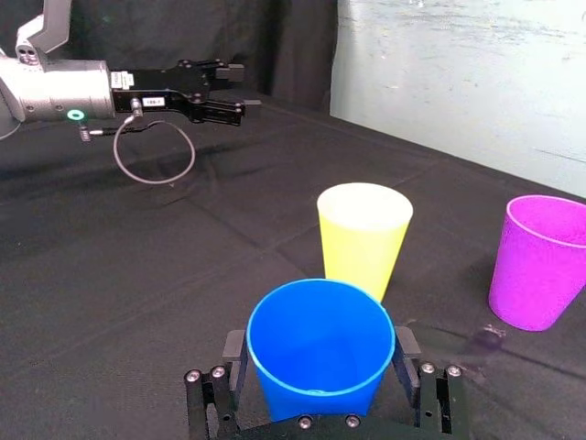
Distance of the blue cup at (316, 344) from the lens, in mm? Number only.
202
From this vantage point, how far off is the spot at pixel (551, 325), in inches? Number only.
10.2
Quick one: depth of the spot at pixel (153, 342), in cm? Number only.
25.0
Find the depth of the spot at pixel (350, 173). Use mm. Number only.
476
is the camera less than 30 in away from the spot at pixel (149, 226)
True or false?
True
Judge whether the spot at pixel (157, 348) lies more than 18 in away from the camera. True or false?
False
